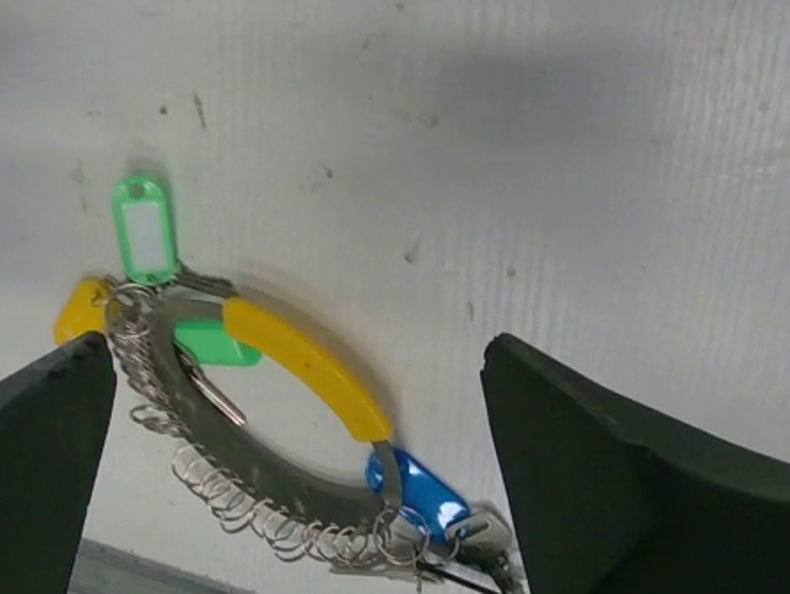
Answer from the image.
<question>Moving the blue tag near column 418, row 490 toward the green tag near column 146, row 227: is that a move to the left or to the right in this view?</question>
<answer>Left</answer>
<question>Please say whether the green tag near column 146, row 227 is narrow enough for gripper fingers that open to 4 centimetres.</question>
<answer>Yes</answer>
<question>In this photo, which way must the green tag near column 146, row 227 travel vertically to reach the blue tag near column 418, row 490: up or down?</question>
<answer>Down</answer>
